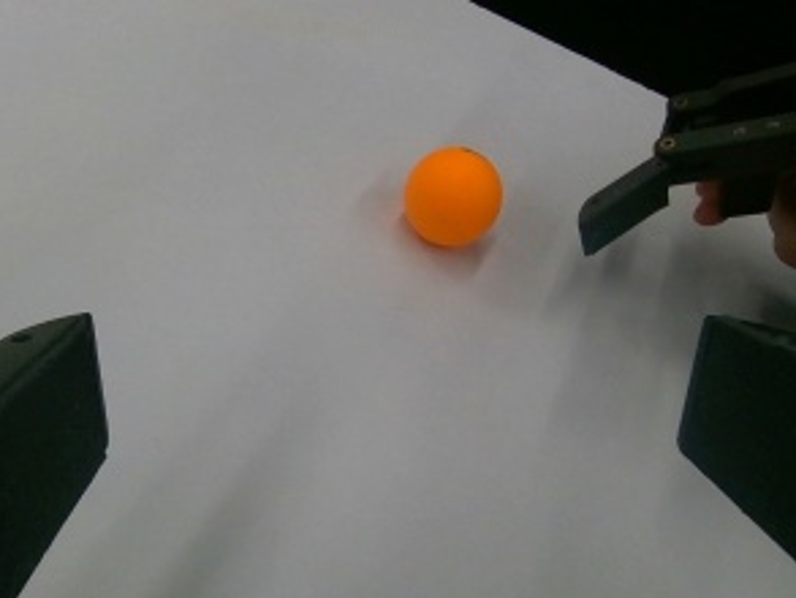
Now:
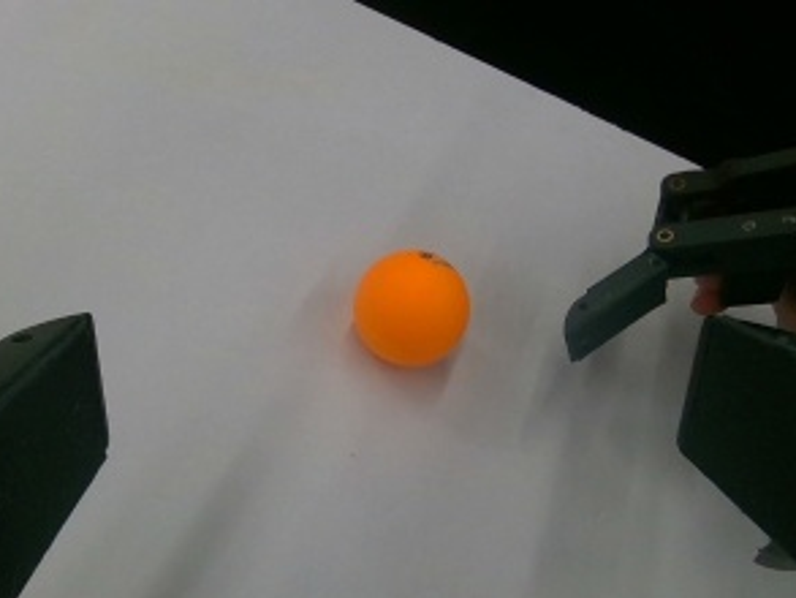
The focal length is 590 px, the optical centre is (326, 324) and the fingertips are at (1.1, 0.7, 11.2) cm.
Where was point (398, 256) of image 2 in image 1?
[442, 152]
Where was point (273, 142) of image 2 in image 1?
[334, 76]
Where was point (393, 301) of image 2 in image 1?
[437, 190]
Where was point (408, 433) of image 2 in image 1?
[448, 299]
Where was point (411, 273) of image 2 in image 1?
[453, 165]
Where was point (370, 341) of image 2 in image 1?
[417, 225]
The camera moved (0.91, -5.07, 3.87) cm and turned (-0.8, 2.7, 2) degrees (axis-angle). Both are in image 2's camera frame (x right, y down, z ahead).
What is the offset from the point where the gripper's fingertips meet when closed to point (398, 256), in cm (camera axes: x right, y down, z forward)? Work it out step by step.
Match in image 1: (442, 152)
Lens distortion: small
With the camera's turn undone = (442, 152) rotated by (0.8, -2.7, -2) degrees = (408, 141)
Disparity in y = 141 − 256 = -115 px
Pixels from centre = 141 − 324 = -183 px
Depth = (focal length × move down − pixels from centre × move ahead) / disparity = (590 × (-5.07) − (-183) × 3.87) / (-115) = (-2991.3 − (-708.21)) / (-115) = -2283.09 / (-115) = 19.9 cm
Right of the camera = (x − centre x) × depth / focal length = (398 − 326) × 19.9 / 590 = 2.4 cm
Down from the camera = (y − centre y) × depth / focal length = (256 − 324) × 19.9 / 590 = -2.3 cm
From the fingertips = (right, down, depth) − fingertips = (2.4, -2.3, 19.9) − (1.1, 0.7, 11.2) = (1.3, -3.0, 8.7) cm
Between the fingers? no
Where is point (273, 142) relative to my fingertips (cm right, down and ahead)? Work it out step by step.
Match in image 1: (334, 76)
Lens distortion: small
With the camera's turn undone = (334, 76) rotated by (0.8, -2.7, -2) degrees = (297, 66)
Disparity in y = 66 − 142 = -76 px
Pixels from centre = 66 − 324 = -258 px
Depth = (focal length × move down − pixels from centre × move ahead) / disparity = (590 × (-5.07) − (-258) × 3.87) / (-76) = (-2991.3 − (-998.46)) / (-76) = -1992.84 / (-76) = 26.2 cm
Right of the camera = (x − centre x) × depth / focal length = (273 − 326) × 26.2 / 590 = -2.4 cm
Down from the camera = (y − centre y) × depth / focal length = (142 − 324) × 26.2 / 590 = -8.1 cm
From the fingertips = (right, down, depth) − fingertips = (-2.4, -8.1, 26.2) − (1.1, 0.7, 11.2) = (-3.5, -8.8, 15.0) cm
Between the fingers? no
